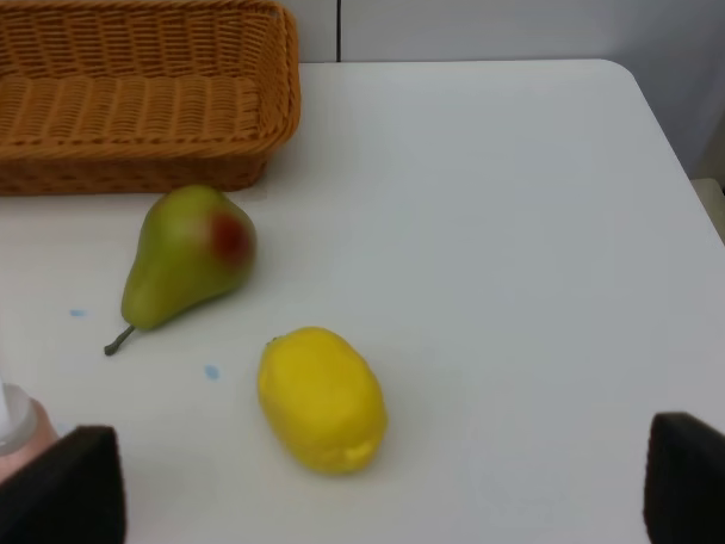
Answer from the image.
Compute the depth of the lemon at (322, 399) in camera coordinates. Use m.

0.362

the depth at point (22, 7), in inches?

22.9

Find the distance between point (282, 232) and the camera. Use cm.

51.9

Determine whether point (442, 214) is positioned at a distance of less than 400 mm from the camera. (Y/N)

N.

